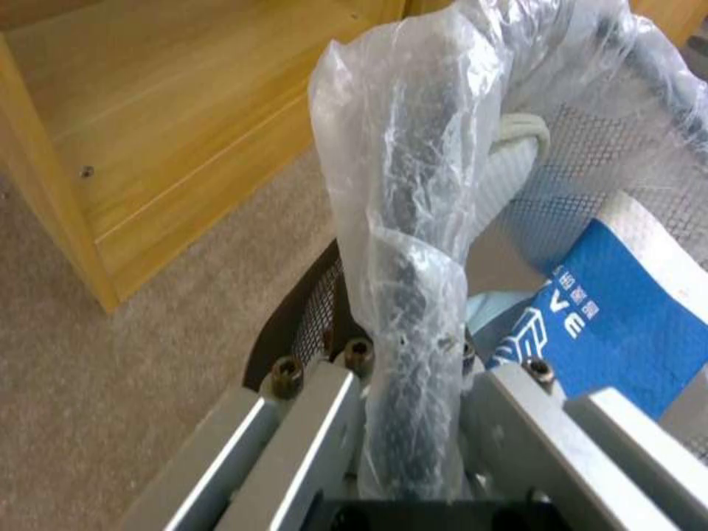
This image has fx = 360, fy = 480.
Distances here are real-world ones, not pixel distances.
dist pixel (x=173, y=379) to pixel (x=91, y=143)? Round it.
Approximately 22 centimeters.
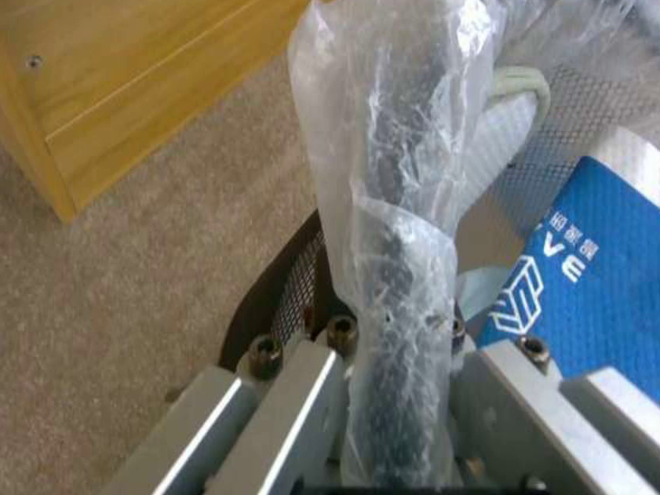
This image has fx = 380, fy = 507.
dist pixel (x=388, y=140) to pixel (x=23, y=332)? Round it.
Approximately 42 centimeters.
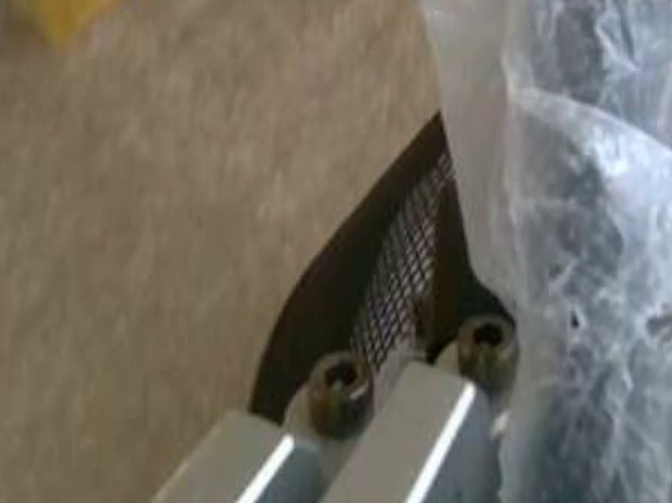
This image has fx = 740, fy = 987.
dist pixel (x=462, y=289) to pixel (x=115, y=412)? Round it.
Approximately 35 centimeters.
